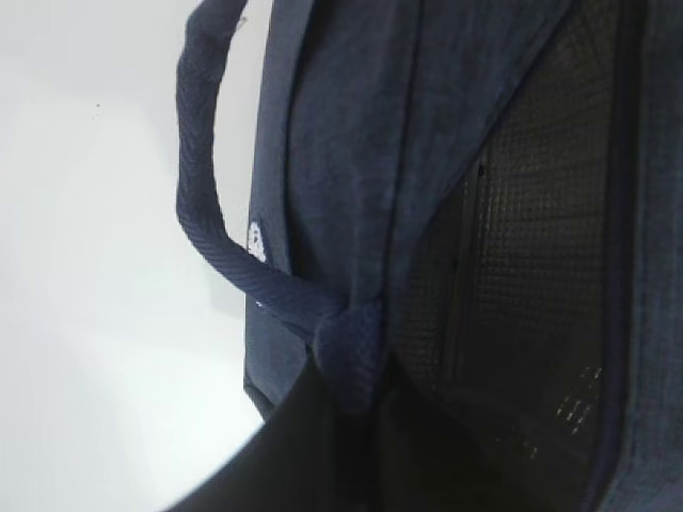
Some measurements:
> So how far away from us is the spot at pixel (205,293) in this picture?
Approx. 332 mm
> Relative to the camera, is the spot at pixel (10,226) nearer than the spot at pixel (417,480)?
Nope
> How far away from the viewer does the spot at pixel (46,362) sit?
Approx. 342 mm
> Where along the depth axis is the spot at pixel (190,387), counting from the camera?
Approx. 334 mm
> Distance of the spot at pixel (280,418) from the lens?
Approx. 85 mm
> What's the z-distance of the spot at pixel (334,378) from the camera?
Approx. 97 mm
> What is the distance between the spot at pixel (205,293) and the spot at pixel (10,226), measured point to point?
Approx. 136 mm
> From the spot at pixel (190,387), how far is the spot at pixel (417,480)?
Approx. 293 mm
